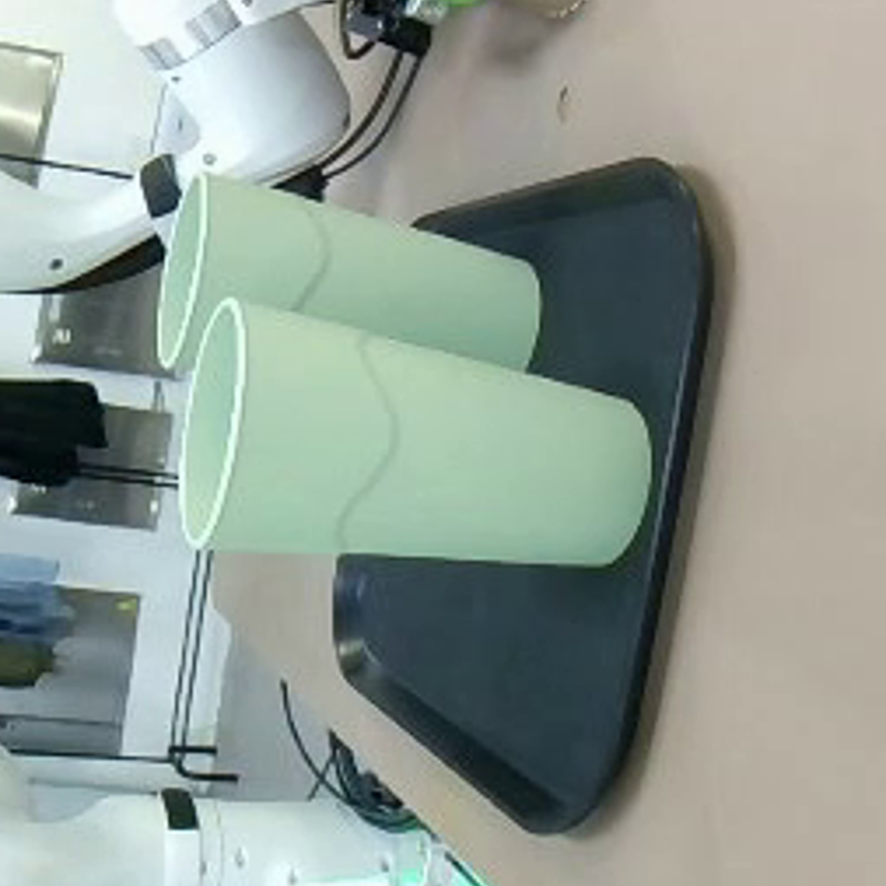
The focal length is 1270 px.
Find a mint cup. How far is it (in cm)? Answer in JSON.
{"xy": [257, 246], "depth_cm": 49.0}
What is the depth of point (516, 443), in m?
0.431
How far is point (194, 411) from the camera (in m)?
0.468
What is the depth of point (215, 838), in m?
0.967
